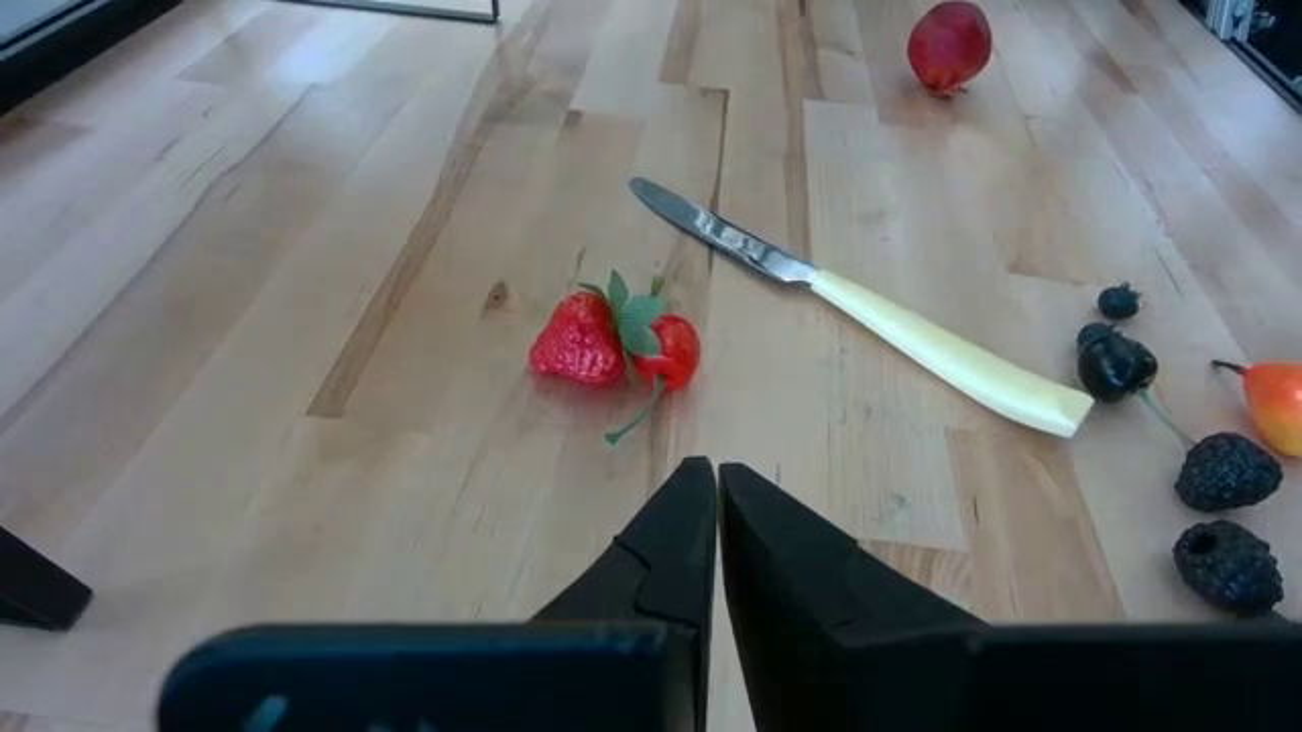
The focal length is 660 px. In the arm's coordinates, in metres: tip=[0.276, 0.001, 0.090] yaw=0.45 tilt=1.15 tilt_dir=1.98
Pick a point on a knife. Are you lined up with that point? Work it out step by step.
Knife: pixel (1020, 395)
Spot straight below the gripper: (671, 686)
Error right in the image ≈ 0.123 m
Error up in the image ≈ 0.094 m
Image right, in the arm's axes = (cos(yaw), sin(yaw)) = (cos(0.45), sin(0.45)) = (0.900, 0.435)
Image up, in the arm's axes = (-sin(yaw), cos(yaw)) = (-0.435, 0.900)
Move = error right × image right + error up × image up = 0.123 × (0.900, 0.435) + 0.094 × (-0.435, 0.900) = (0.070, 0.138) m
Goal = tip + move = (0.276, 0.001) + (0.070, 0.138) = (0.346, 0.139) m
Length of the move = √(0.070² + 0.138²) = 0.155 m
Lined up (within 0.02 m)? 0.155 ≥ 0.02, so no
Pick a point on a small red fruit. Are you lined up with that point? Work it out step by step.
Small red fruit: pixel (951, 43)
Spot straight below the gripper: (671, 686)
Error right in the image ≈ 0.164 m
Error up in the image ≈ 0.341 m
Image right, in the arm's axes = (cos(yaw), sin(yaw)) = (cos(0.45), sin(0.45)) = (0.900, 0.435)
Image up, in the arm's axes = (-sin(yaw), cos(yaw)) = (-0.435, 0.900)
Move = error right × image right + error up × image up = 0.164 × (0.900, 0.435) + 0.341 × (-0.435, 0.900) = (-0.001, 0.378) m
Goal = tip + move = (0.276, 0.001) + (-0.001, 0.378) = (0.275, 0.379) m
Length of the move = √((-0.001)² + 0.378²) = 0.378 m
Lined up (within 0.02 m)? 0.378 ≥ 0.02, so no
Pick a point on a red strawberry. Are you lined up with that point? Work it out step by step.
Red strawberry: pixel (576, 352)
Spot straight below the gripper: (671, 686)
Error right in the image ≈ -0.033 m
Error up in the image ≈ 0.098 m
Image right, in the arm's axes = (cos(yaw), sin(yaw)) = (cos(0.45), sin(0.45)) = (0.900, 0.435)
Image up, in the arm's axes = (-sin(yaw), cos(yaw)) = (-0.435, 0.900)
Move = error right × image right + error up × image up = -0.033 × (0.900, 0.435) + 0.098 × (-0.435, 0.900) = (-0.072, 0.074) m
Goal = tip + move = (0.276, 0.001) + (-0.072, 0.074) = (0.204, 0.075) m
Length of the move = √((-0.072)² + 0.074²) = 0.103 m
Lined up (within 0.02 m)? 0.103 ≥ 0.02, so no
